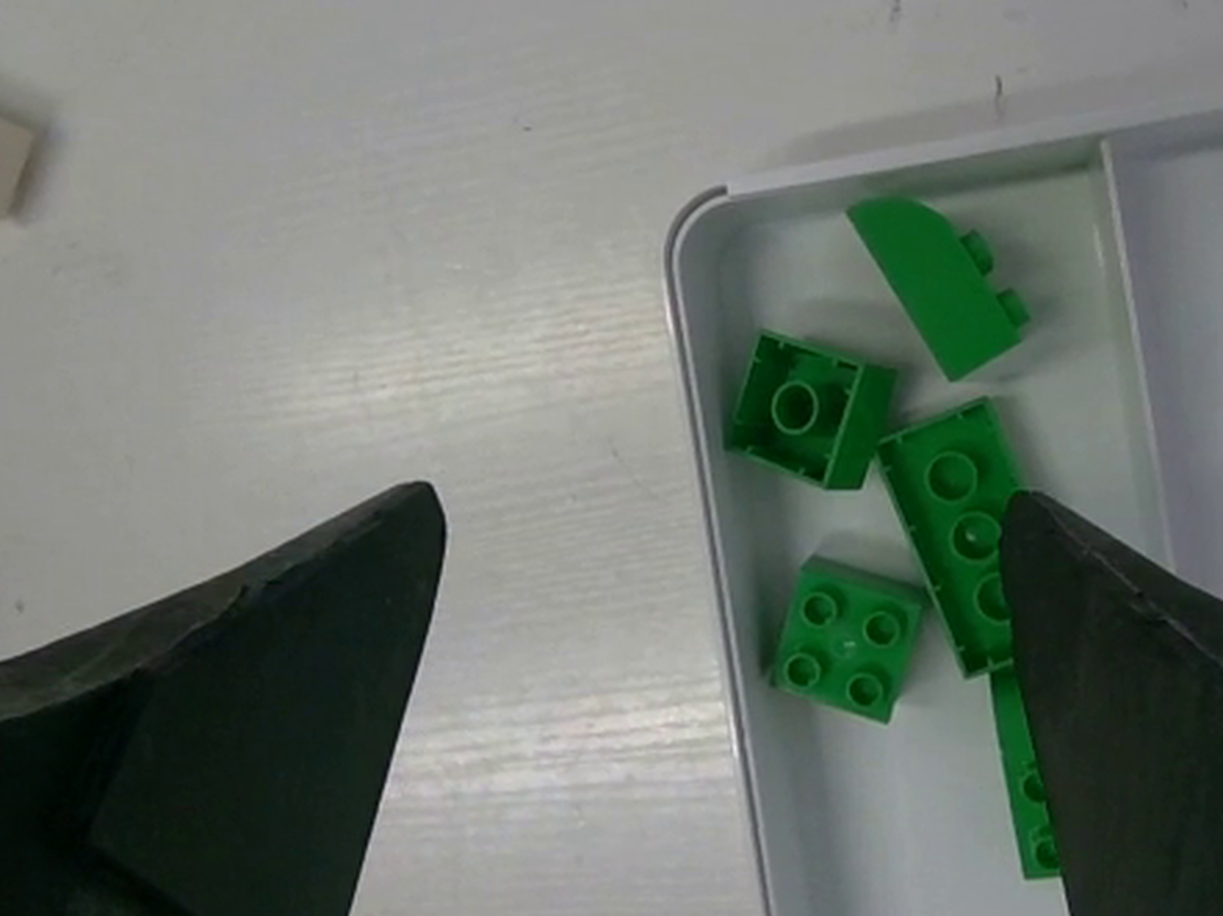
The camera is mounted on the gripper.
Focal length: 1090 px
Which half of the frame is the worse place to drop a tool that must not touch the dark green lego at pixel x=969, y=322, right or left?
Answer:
Right.
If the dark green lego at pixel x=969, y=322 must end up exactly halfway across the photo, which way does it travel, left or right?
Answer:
Left.
